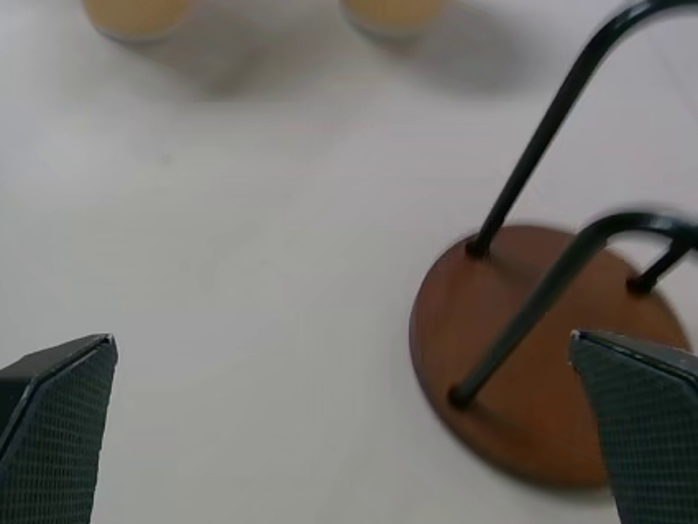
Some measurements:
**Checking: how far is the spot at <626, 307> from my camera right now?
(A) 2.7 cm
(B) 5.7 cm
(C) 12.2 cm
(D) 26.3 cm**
(D) 26.3 cm

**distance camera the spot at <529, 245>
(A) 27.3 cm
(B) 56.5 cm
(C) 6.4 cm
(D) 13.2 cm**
(A) 27.3 cm

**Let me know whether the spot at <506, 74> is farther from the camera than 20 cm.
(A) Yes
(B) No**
(A) Yes

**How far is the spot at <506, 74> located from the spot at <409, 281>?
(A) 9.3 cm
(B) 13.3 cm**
(B) 13.3 cm

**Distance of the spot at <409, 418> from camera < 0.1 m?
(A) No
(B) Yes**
(A) No

